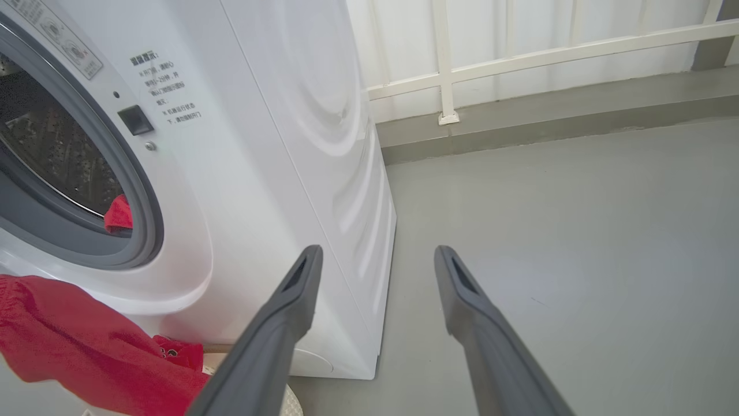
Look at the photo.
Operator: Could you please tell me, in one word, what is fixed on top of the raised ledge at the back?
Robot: Railing
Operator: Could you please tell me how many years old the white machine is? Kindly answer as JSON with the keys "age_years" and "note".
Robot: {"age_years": null, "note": "The photo can't show how old the machine is."}
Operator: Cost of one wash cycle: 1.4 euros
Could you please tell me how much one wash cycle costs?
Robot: One wash cycle costs 1.4 euros.
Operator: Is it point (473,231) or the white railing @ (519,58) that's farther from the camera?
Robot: white railing @ (519,58)
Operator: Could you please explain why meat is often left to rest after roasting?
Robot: Resting helps the meat keep its juices when it is sliced.
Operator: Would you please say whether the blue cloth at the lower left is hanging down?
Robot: That cloth is red, not blue.
